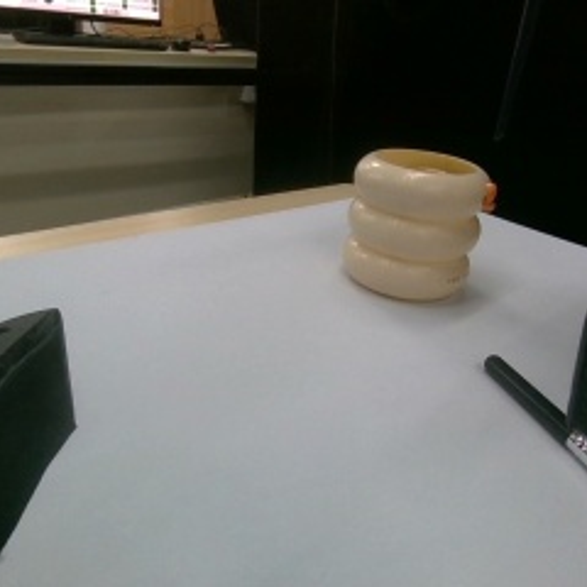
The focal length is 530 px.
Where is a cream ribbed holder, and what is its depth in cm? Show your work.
Location: (424, 189)
Opposite edges: (351, 215), (477, 234)
Span in pixels = √((477 - 351)² + (234 - 215)²) = 127 px
Real span ≈ 9.3 cm
Distance from the camera = focal length · real span / span in pixels = 530 · 9.3 / 127 = 38.8 cm
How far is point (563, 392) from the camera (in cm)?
31.9
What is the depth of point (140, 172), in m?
1.703
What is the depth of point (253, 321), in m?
0.365
